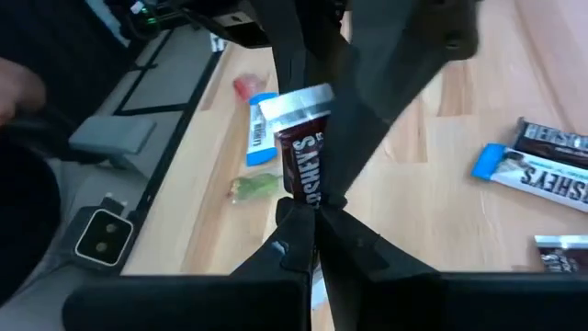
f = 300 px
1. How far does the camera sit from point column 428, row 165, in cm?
Approximately 24.3 cm
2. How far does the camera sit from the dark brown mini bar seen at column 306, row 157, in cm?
Approximately 10.0 cm
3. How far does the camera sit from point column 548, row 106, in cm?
Approximately 23.8 cm
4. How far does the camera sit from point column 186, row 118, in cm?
Approximately 39.0 cm
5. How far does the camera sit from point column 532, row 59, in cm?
Approximately 26.7 cm
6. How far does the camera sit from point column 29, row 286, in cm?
Approximately 54.2 cm
